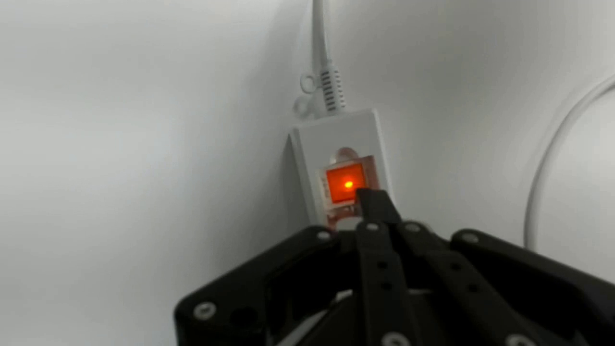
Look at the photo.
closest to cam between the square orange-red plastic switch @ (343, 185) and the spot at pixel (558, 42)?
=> The nearer one is the square orange-red plastic switch @ (343, 185).
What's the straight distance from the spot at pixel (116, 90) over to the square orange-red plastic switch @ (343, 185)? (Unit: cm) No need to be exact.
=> It's about 15 cm.
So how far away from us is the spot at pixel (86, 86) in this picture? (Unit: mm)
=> Somewhere near 214 mm.
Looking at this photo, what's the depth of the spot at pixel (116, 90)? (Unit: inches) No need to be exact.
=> The camera is 8 in from the spot at pixel (116, 90).
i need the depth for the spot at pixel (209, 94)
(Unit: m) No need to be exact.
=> Around 0.22 m.
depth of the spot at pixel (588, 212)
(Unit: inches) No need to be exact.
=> About 10 in from the camera.
